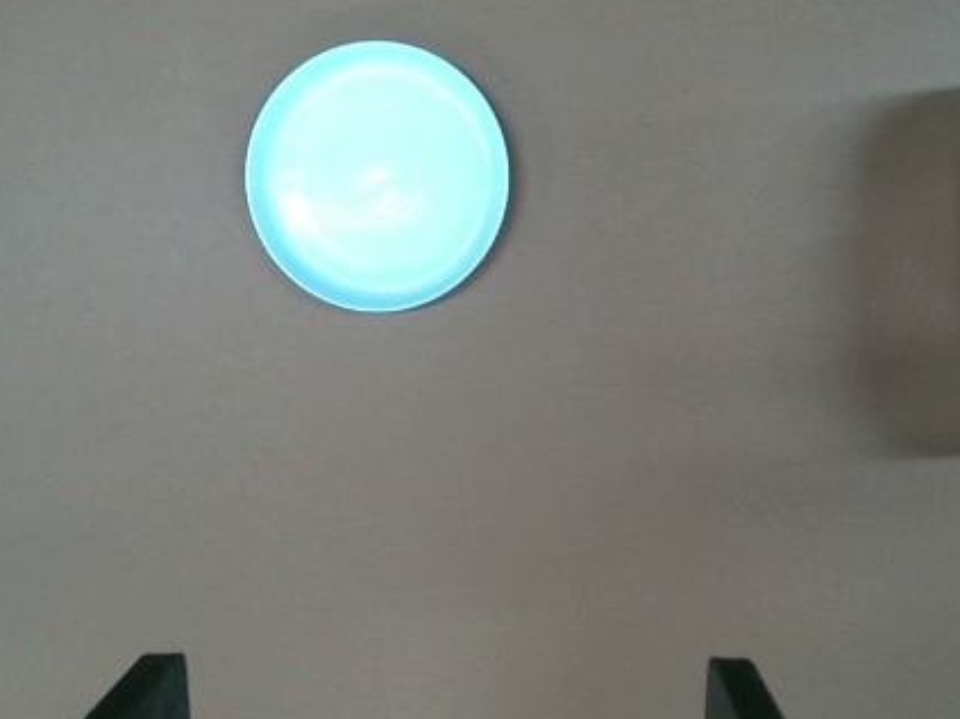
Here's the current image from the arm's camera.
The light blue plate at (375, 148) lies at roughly 24.5 in from the camera.
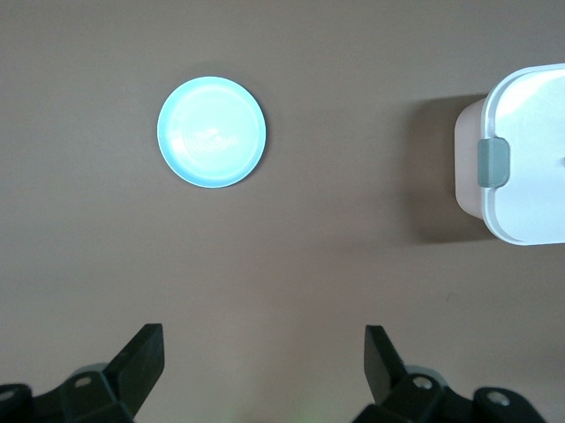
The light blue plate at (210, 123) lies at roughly 23.2 in from the camera.
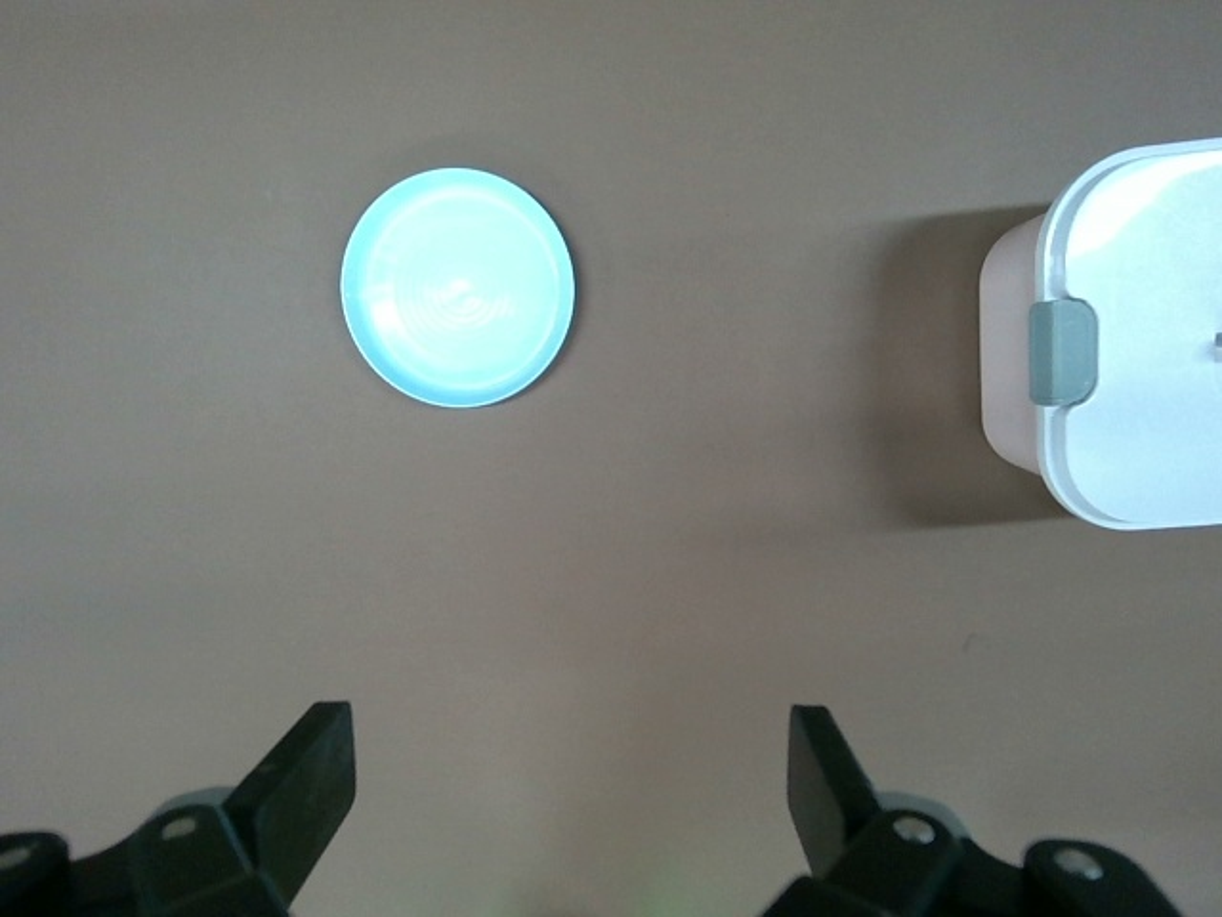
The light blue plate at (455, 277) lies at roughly 23.4 in from the camera.
